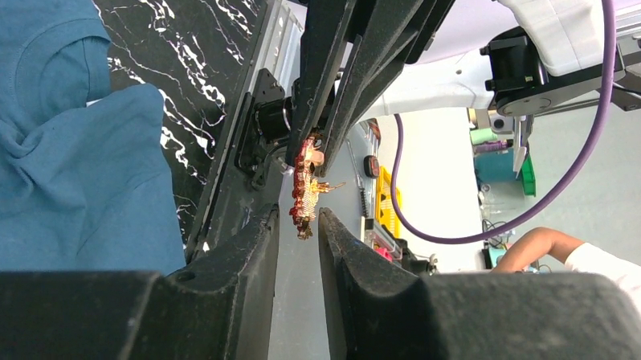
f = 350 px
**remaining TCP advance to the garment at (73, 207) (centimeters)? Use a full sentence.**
For the fingertips to be even with the garment at (73, 207), the arm must advance 7.0 centimeters.

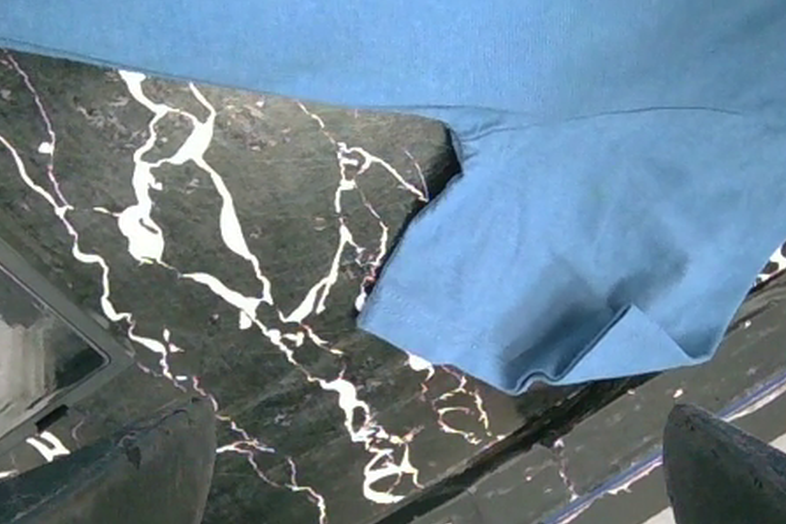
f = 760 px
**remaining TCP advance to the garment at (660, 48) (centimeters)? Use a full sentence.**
For the fingertips to be even with the garment at (660, 48), the arm must advance 16.9 centimeters.

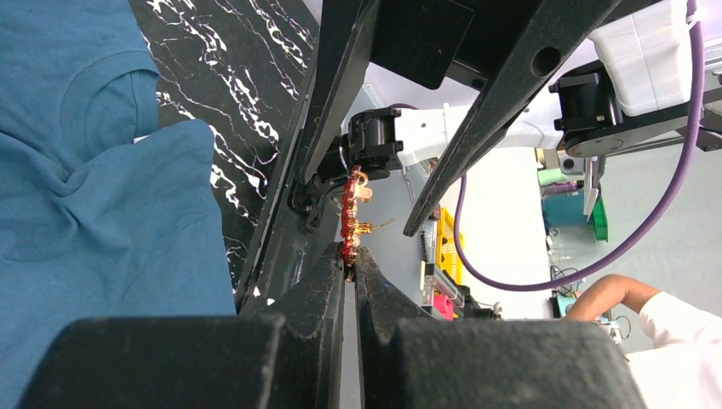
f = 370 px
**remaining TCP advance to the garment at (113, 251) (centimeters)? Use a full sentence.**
For the fingertips to be even with the garment at (113, 251), the arm must advance 7.0 centimeters.

